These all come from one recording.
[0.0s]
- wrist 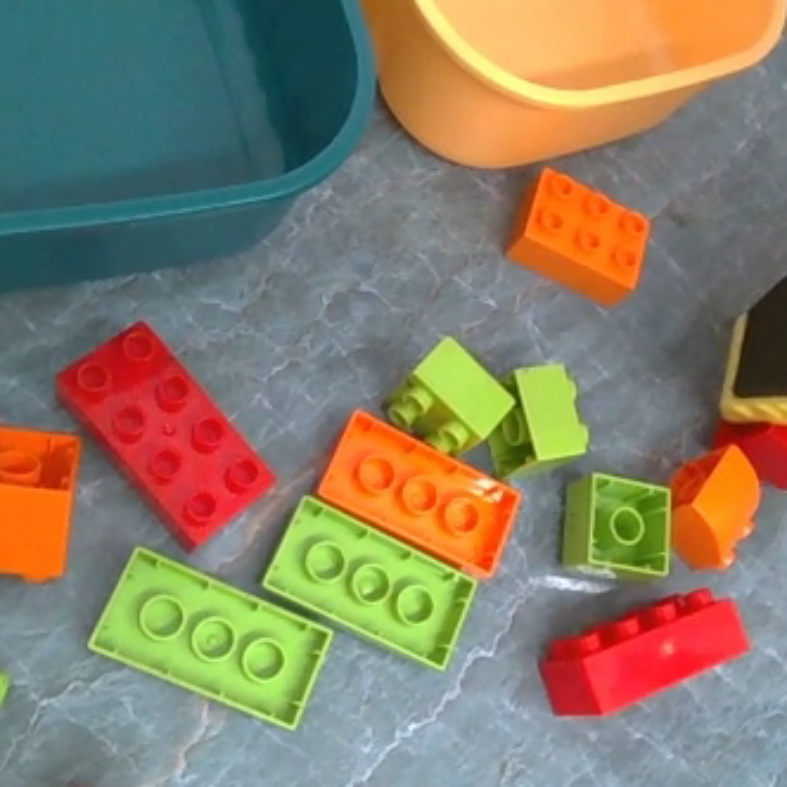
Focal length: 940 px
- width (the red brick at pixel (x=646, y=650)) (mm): 26
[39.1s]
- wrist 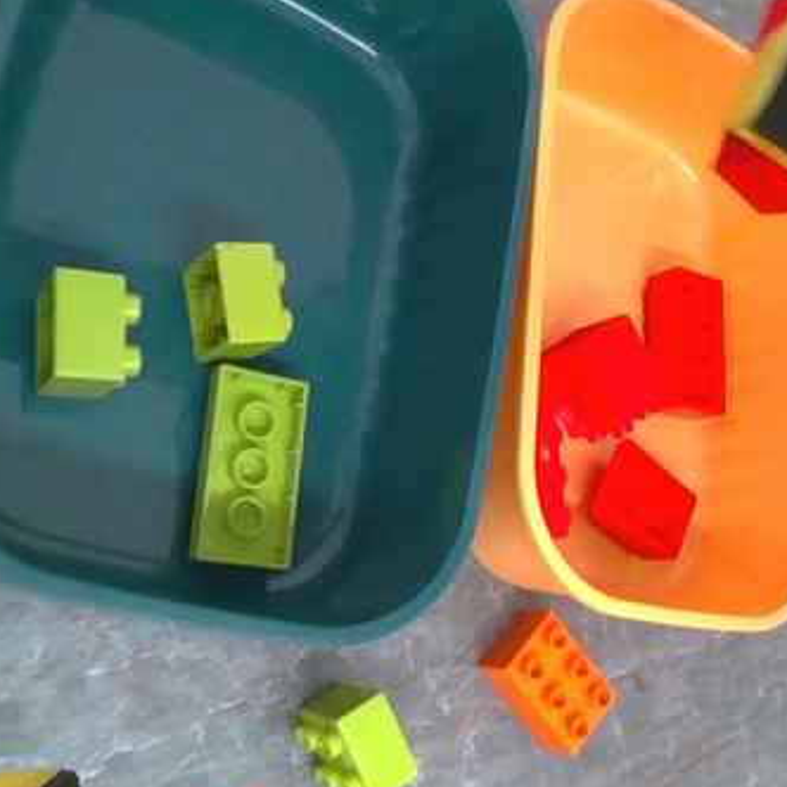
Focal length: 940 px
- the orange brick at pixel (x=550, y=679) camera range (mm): 359
